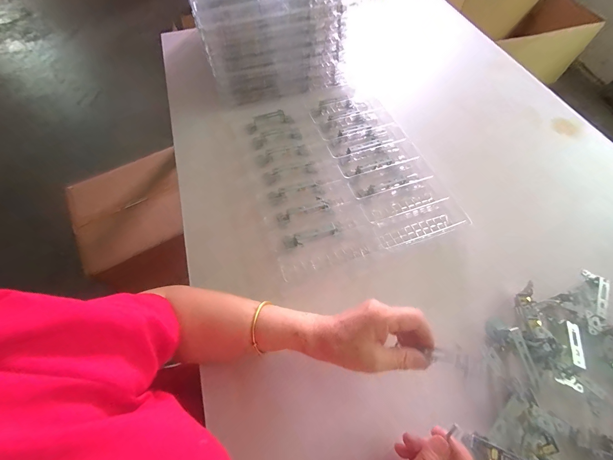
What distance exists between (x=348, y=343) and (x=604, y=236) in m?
0.582

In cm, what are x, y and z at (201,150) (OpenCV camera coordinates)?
(-23.4, -17.7, 63.2)

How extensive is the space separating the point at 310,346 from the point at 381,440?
15.3cm

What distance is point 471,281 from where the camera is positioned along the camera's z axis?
1.505 ft

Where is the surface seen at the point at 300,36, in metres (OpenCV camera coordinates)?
(-0.014, -0.407, 0.598)

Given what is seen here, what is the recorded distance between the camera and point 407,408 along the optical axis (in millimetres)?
363

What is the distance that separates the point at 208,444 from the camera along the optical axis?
255 mm

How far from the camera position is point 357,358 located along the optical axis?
12.02 inches

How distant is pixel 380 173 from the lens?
562mm

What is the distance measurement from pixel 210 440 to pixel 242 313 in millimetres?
129

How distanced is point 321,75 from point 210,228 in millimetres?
460

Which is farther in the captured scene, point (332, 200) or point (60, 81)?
point (60, 81)

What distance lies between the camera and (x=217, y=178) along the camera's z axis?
582 millimetres

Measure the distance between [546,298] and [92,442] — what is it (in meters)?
0.573

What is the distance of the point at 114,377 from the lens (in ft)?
0.741

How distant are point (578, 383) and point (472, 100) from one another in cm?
67.3

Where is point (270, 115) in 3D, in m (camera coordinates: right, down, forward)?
(-0.081, -0.256, 0.639)

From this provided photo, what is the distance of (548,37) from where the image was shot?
1.678 m

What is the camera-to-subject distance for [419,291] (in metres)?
0.446

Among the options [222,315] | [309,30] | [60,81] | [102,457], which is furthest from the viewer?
[60,81]

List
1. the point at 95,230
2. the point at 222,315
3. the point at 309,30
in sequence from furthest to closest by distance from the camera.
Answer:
the point at 95,230 > the point at 309,30 > the point at 222,315

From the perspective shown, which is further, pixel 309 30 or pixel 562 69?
pixel 562 69

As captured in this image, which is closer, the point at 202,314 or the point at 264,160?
the point at 202,314
